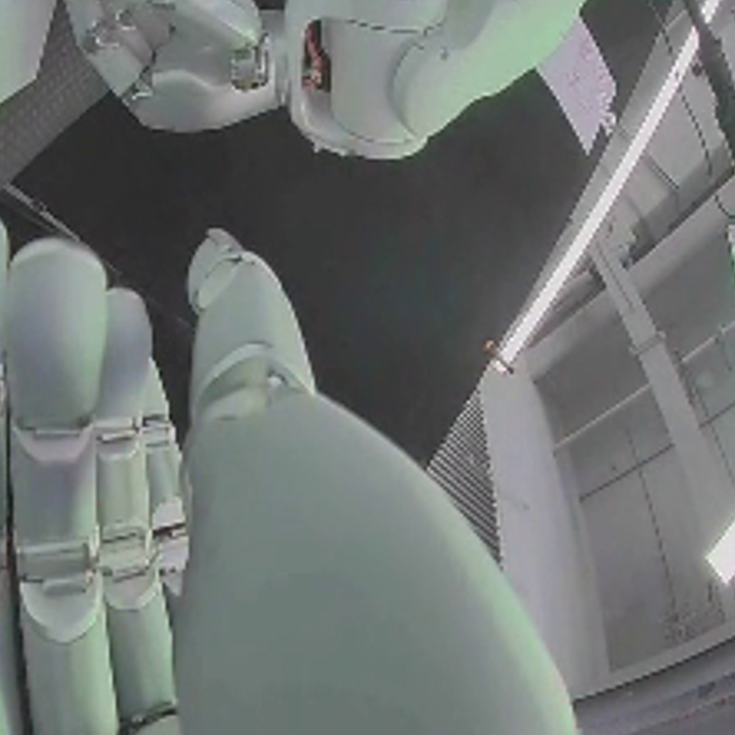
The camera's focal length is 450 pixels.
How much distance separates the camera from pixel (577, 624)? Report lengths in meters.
Roughly 2.281 meters from the viewpoint.
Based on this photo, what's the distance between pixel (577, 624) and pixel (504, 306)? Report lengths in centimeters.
Looks like 182.6 centimeters.
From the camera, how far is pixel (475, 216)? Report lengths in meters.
About 1.156 meters.
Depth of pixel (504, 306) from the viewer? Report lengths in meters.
Roughly 1.269 meters.
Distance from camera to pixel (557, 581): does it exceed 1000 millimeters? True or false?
True
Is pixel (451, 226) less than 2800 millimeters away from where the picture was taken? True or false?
True
